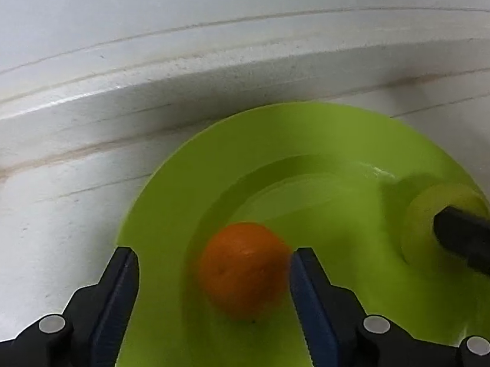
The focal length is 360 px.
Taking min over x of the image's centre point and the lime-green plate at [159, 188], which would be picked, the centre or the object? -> The object.
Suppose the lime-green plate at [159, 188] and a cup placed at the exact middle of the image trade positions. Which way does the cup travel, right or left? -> Left.
